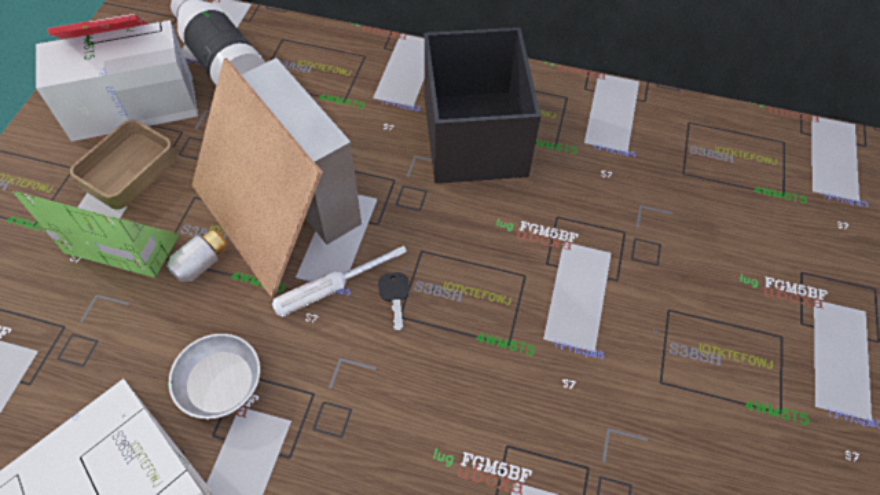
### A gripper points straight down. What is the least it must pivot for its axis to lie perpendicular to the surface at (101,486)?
31°

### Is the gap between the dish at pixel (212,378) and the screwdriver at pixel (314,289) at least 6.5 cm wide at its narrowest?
no

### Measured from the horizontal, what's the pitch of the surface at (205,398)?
0°

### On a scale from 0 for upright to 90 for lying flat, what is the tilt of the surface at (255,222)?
29°

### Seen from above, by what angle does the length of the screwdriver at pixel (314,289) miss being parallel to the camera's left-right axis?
29°

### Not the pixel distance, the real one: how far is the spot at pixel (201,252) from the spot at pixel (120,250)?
5.8 cm

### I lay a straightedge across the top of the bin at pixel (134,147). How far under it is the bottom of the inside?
1.5 cm

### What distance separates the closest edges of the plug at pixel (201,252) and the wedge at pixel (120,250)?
1.2 cm

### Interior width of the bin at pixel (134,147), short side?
4.9 cm

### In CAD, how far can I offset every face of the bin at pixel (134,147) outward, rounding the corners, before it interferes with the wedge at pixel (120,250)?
0.7 cm

